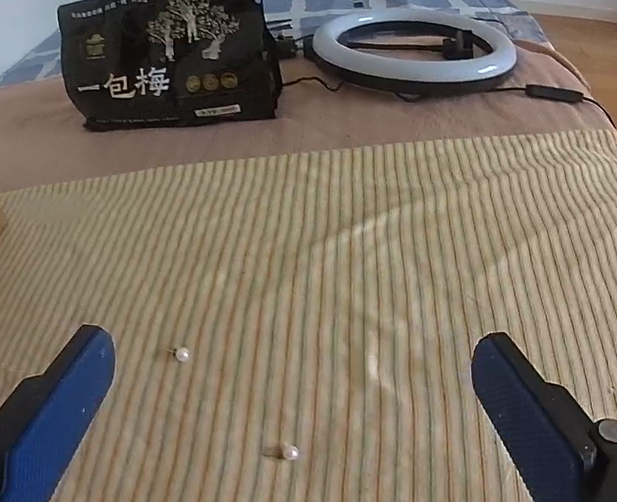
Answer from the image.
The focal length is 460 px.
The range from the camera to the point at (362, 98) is 466 mm.
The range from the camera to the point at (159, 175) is 399 mm.
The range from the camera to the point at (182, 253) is 338 mm.
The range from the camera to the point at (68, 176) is 422 mm.
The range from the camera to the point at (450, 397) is 246 mm.
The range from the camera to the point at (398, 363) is 264 mm.
